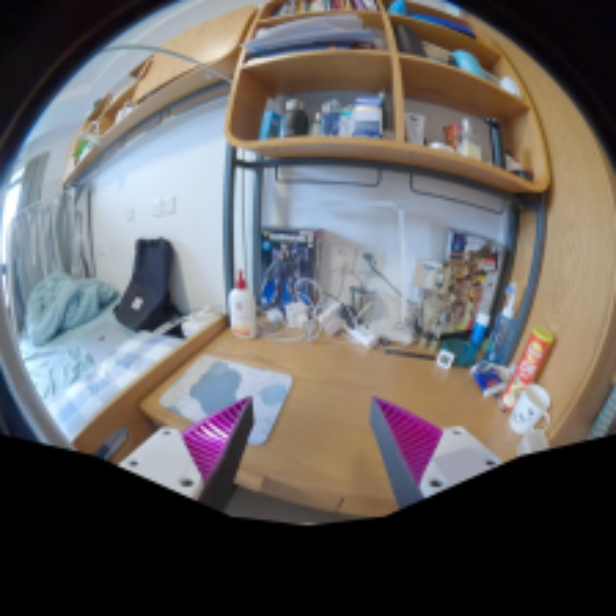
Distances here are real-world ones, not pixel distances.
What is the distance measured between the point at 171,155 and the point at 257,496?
1706mm

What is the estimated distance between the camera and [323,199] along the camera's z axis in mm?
752

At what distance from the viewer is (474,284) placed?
62.8 centimetres

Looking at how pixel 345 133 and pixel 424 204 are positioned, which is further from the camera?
pixel 424 204

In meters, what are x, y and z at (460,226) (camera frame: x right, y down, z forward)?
(0.500, -0.264, 0.643)

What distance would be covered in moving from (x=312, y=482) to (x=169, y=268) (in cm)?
106.6

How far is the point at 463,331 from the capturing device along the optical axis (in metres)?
0.689

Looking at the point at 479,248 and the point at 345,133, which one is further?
the point at 479,248

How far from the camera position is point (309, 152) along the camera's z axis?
21.10 inches

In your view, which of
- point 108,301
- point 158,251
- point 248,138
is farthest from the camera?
point 108,301

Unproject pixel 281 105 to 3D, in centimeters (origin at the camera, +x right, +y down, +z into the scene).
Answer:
(-7.1, -53.8, 46.6)

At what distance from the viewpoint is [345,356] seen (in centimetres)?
64.9

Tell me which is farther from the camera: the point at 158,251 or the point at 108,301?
the point at 108,301

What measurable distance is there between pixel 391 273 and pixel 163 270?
0.970 metres

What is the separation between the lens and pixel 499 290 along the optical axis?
24.30 inches

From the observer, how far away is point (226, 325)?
75.9cm

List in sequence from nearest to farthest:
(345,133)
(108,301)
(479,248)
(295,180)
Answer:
(345,133)
(479,248)
(295,180)
(108,301)

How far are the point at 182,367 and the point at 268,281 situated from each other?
415mm

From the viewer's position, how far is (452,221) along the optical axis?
2.123ft

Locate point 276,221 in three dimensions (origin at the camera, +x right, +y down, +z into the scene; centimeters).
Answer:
(-11.6, -30.9, 82.6)

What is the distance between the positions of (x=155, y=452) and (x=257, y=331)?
2.129 ft

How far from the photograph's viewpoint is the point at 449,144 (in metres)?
0.453

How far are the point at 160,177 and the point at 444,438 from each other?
53.31 inches
